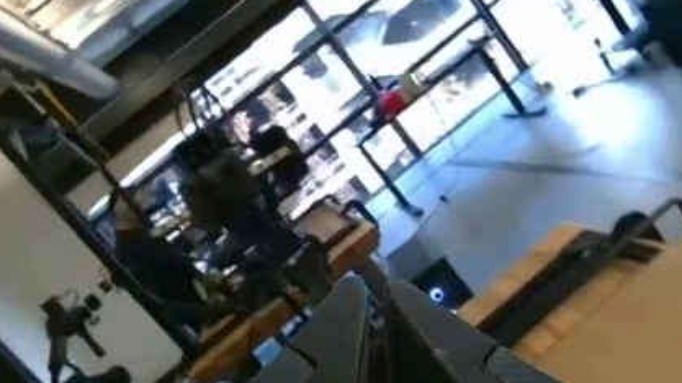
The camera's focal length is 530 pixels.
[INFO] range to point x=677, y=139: 255 centimeters.
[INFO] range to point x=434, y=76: 424 centimeters.
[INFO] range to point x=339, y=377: 6 centimeters.
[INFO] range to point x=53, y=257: 361 centimeters.
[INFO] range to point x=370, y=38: 417 centimeters.
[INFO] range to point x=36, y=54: 280 centimeters.
